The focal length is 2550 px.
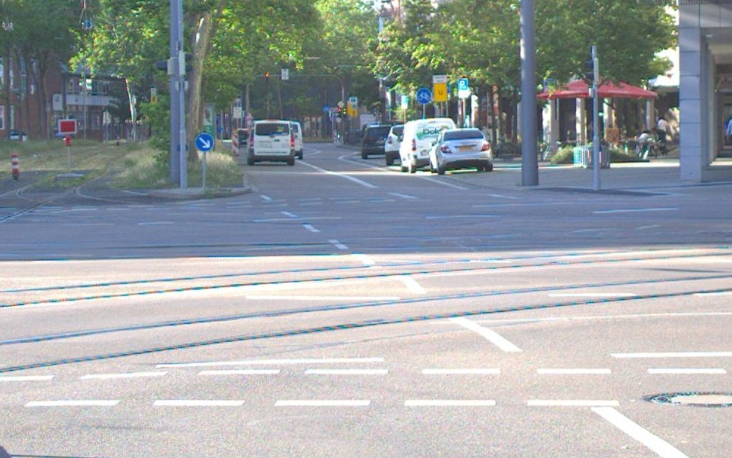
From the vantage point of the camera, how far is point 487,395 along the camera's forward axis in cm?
1488

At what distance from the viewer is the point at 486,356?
56.2ft

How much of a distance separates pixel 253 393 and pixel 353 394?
1.94 feet

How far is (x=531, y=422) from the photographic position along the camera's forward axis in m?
13.5

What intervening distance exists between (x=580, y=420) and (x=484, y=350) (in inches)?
168

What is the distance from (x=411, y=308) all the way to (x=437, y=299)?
1.59 metres

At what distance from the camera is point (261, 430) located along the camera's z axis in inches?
518

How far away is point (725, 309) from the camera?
68.8 feet

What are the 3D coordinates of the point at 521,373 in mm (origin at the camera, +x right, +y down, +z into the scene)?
(976, 902, 16071)

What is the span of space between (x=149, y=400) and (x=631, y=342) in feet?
16.1

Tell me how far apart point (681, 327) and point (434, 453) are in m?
7.44

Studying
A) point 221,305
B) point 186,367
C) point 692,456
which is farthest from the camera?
point 221,305

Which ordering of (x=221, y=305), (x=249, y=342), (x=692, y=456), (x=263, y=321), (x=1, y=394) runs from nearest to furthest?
(x=692, y=456)
(x=1, y=394)
(x=249, y=342)
(x=263, y=321)
(x=221, y=305)

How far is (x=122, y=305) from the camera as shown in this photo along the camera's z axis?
73.4ft

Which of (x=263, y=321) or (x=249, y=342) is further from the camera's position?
(x=263, y=321)

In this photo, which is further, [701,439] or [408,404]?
[408,404]

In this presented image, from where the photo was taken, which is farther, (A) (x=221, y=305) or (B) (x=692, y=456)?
(A) (x=221, y=305)

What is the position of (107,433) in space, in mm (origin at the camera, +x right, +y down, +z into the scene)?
(-1317, 1032, 13075)

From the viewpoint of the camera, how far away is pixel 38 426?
1338 cm

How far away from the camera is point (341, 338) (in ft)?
62.5

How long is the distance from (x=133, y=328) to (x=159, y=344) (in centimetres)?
159

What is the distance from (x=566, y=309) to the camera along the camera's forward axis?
71.6ft

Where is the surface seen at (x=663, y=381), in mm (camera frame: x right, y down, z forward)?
(1819, 925, 15592)
